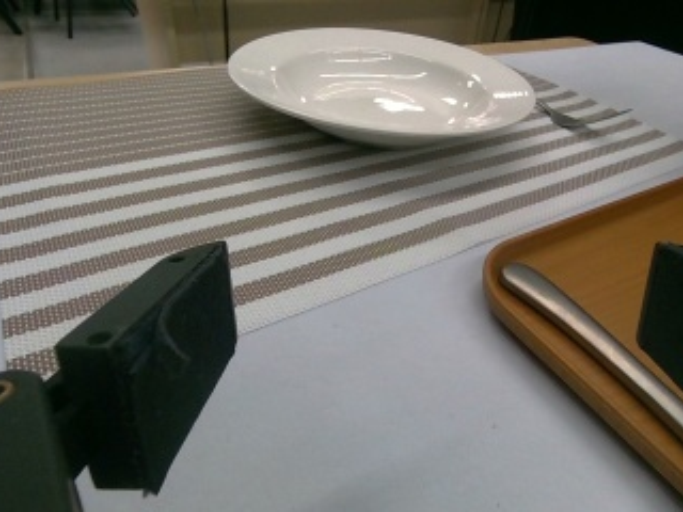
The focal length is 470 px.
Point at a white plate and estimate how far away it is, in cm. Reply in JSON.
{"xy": [393, 90], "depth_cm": 37.8}
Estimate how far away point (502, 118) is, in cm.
29.4
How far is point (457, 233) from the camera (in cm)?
24.3
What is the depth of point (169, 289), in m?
0.072
